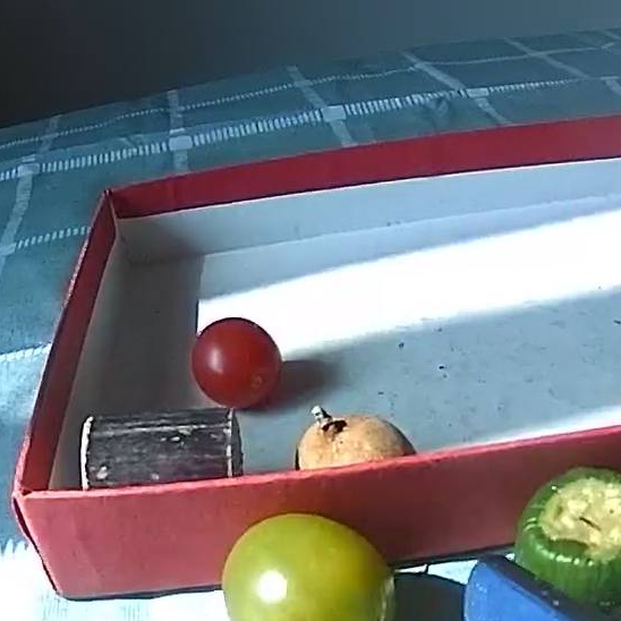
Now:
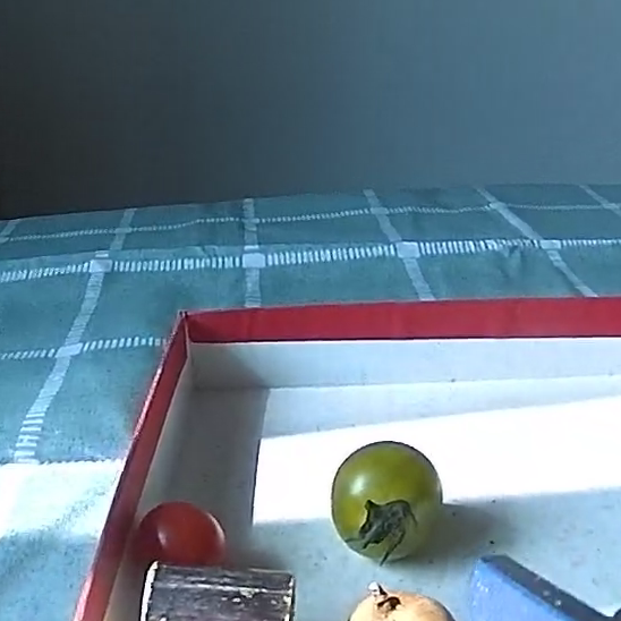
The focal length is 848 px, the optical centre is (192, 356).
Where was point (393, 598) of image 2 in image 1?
[339, 421]
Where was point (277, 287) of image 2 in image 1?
[204, 163]
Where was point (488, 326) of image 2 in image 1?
[417, 165]
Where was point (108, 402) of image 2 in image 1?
[45, 290]
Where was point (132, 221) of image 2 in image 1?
[58, 126]
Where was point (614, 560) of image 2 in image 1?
[571, 371]
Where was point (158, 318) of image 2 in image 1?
[88, 208]
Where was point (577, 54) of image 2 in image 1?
out of view
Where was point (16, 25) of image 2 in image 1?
out of view
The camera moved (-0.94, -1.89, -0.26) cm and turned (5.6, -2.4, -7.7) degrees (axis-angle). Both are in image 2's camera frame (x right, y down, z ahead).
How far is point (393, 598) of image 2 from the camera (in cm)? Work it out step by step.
Same point in image 1: (339, 421)
Lens distortion: too large to triangulate
Depth ≈ 19.1 cm
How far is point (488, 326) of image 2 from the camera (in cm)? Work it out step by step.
Same point in image 1: (417, 165)
Lens distortion: too large to triangulate
Depth ≈ 32.7 cm
